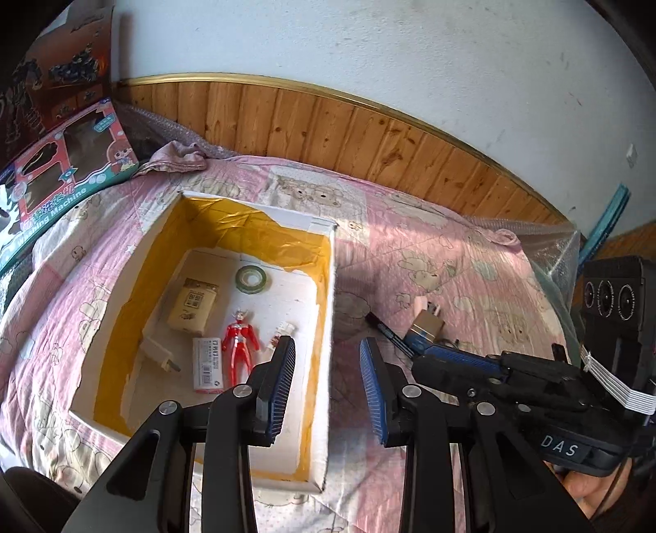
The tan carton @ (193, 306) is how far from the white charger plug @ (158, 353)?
Close to 8.1 cm.

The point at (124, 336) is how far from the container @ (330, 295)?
Close to 24.0 cm.

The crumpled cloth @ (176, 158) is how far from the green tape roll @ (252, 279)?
Close to 38.6 cm.

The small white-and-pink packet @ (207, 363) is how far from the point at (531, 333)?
Close to 71.5 cm.

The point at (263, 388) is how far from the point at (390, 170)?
Close to 65.8 cm.

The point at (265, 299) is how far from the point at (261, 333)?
Close to 5.6 cm.

